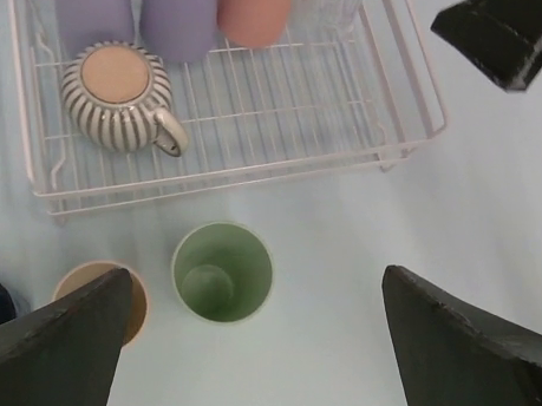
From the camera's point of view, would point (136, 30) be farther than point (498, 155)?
No

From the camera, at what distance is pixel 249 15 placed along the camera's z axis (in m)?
0.51

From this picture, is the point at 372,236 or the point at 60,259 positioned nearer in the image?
the point at 60,259

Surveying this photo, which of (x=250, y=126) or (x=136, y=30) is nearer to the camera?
(x=136, y=30)

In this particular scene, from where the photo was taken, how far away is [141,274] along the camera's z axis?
1.580 ft

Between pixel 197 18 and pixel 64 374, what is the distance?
1.436 feet

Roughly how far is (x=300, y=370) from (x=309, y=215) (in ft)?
0.58

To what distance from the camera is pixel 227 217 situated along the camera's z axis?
20.62 inches

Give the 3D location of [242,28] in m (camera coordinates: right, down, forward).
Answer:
(-0.032, -0.195, 0.526)

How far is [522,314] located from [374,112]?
0.31 meters

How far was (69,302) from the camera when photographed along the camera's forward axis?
0.11m

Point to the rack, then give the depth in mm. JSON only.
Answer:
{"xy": [417, 91], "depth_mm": 641}

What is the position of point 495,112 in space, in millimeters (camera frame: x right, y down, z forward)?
(321, -129, 668)

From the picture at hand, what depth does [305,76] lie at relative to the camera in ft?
2.00

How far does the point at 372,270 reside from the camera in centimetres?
54.6

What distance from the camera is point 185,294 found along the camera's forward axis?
48.5cm

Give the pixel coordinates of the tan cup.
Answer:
[82, 275]

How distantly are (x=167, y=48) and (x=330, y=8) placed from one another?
187mm

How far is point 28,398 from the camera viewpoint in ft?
0.27
